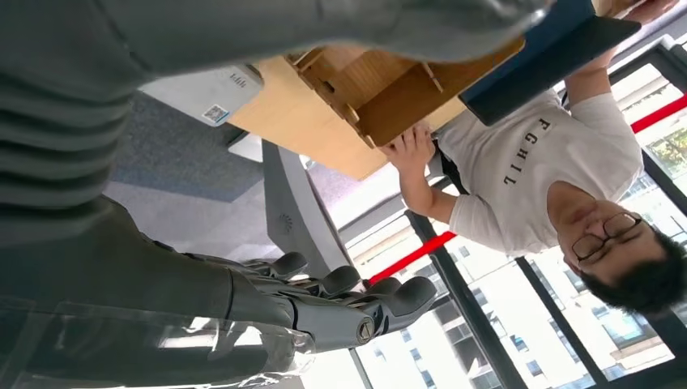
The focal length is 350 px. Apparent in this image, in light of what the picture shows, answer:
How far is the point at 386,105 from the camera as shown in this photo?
411 millimetres

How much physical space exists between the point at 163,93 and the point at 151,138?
1270mm

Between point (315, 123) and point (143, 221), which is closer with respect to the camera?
point (315, 123)

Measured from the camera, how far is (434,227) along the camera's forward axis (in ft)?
13.071

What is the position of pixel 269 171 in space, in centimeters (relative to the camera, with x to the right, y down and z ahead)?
(-34.2, -12.8, 162.7)

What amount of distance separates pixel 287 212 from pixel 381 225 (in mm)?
2499

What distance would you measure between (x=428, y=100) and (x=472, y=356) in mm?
3901

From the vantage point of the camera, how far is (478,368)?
3.595 metres

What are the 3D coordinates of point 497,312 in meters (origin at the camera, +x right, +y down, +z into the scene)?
(1.598, 1.176, 3.596)

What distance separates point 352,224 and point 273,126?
3.474m

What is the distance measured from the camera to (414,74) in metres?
0.399

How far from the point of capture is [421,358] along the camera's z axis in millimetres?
3835

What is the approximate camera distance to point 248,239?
110.75 inches

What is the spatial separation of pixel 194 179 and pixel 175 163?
0.628 ft

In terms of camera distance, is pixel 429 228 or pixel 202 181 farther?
pixel 429 228

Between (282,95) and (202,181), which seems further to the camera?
(202,181)

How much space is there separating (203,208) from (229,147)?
0.601 m

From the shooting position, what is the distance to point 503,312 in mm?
3571

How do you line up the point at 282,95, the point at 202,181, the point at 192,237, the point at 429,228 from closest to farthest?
the point at 282,95 < the point at 202,181 < the point at 192,237 < the point at 429,228

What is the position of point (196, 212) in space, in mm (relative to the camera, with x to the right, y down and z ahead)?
(-882, 83, 2096)

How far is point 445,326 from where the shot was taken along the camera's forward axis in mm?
3778

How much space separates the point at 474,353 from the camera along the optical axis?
11.913 ft

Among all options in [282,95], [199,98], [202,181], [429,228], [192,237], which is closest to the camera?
[199,98]
